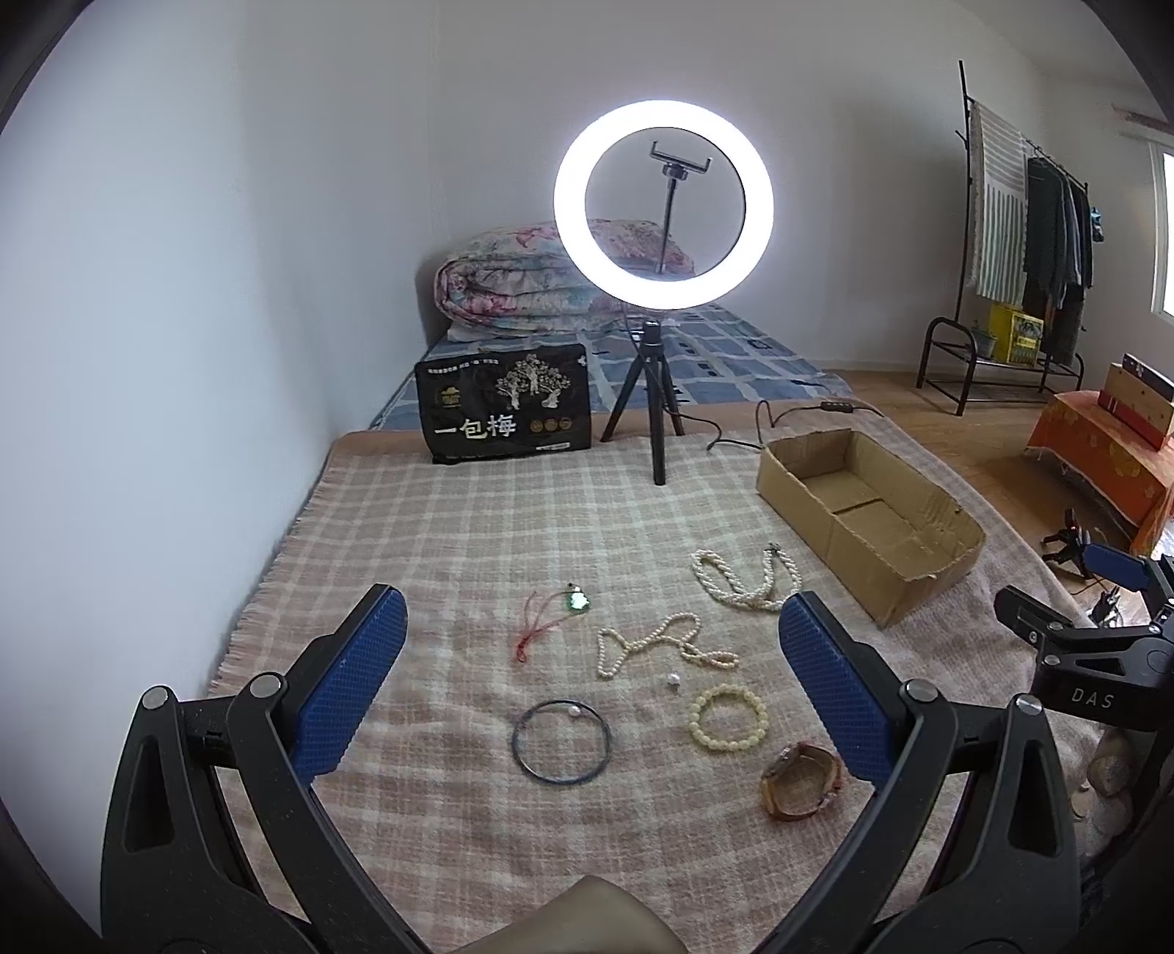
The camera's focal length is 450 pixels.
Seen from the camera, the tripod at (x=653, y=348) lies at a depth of 0.556 metres.
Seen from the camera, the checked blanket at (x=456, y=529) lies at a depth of 0.490 metres.
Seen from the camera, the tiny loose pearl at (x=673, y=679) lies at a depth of 0.319 metres.
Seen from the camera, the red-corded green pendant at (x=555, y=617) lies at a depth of 0.383 metres.
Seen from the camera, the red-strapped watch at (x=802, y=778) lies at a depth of 0.233 metres.
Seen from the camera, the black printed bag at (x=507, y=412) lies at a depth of 0.604 metres.
